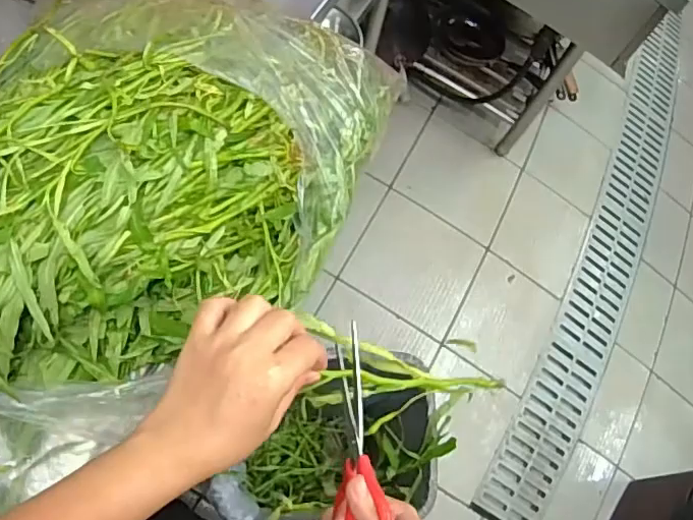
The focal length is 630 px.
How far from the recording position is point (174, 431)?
0.35m

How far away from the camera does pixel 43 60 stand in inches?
21.45

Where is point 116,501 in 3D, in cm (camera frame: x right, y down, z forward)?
(-13.2, 14.0, 32.7)

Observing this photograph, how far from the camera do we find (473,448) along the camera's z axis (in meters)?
1.42

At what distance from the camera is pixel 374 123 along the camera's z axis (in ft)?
2.15

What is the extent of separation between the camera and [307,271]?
590mm

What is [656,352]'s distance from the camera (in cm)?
165.8

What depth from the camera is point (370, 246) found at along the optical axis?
1.56 metres

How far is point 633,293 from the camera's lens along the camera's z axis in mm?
1706

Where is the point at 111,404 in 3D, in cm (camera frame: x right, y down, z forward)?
(-19.7, 12.0, 49.0)

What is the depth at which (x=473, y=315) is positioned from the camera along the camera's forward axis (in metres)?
1.57
